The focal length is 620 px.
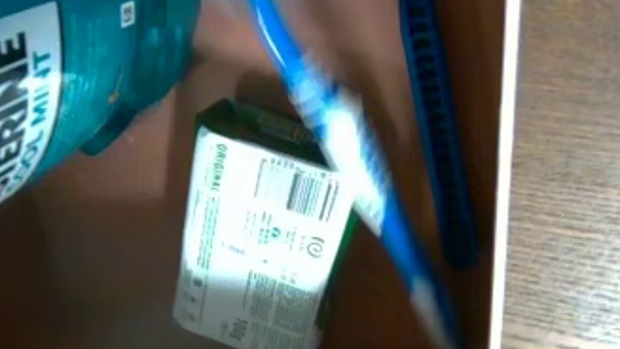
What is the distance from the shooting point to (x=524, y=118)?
0.19m

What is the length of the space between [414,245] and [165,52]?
0.10m

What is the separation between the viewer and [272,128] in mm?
196

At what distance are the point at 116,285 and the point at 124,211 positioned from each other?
0.04 m

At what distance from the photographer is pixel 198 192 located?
198 mm

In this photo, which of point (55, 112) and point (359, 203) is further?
point (359, 203)

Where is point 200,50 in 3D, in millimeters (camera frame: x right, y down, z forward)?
(-38, -42, 208)

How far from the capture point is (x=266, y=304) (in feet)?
0.69

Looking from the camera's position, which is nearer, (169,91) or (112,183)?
(169,91)

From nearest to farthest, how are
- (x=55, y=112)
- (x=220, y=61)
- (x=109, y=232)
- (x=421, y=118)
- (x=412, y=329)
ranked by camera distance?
(x=55, y=112)
(x=421, y=118)
(x=220, y=61)
(x=412, y=329)
(x=109, y=232)

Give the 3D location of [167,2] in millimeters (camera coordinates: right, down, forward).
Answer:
(-40, -48, 170)

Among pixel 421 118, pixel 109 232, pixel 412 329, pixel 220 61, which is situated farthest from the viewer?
pixel 109 232

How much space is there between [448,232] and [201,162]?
8.2 cm

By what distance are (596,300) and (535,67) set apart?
84 millimetres

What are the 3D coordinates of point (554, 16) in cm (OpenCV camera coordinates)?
(6.8, -4.4, 17.3)

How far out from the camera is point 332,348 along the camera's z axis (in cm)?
23.7

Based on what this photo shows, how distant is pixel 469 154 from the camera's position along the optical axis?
19.4 centimetres

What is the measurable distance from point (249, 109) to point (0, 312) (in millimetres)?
136

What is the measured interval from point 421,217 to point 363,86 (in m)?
0.05

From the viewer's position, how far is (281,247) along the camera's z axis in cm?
19.9

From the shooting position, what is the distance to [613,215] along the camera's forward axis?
19.4 cm

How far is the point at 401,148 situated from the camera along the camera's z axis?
0.20 metres

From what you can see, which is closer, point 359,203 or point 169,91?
point 359,203
